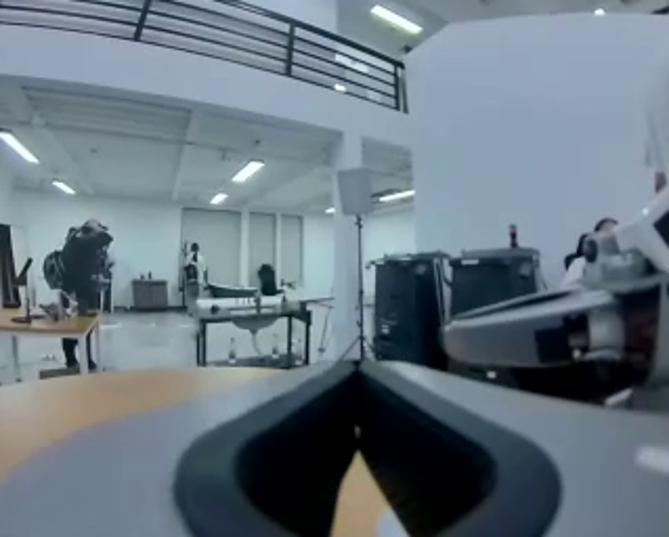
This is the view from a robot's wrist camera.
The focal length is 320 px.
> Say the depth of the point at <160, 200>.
Estimated at 4824 mm.
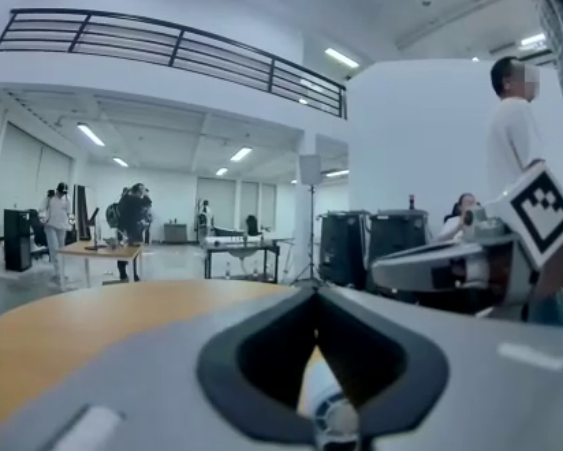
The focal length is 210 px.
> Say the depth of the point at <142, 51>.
Estimated at 1663 mm.
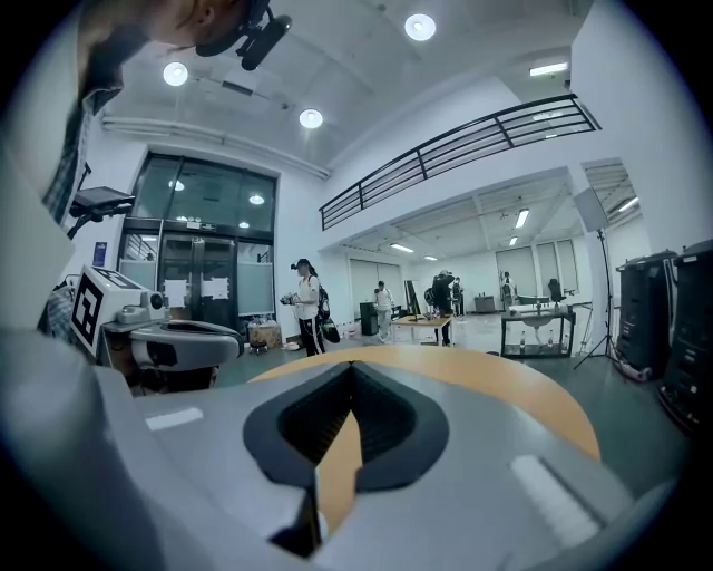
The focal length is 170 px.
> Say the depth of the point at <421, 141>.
Estimated at 2236 mm.
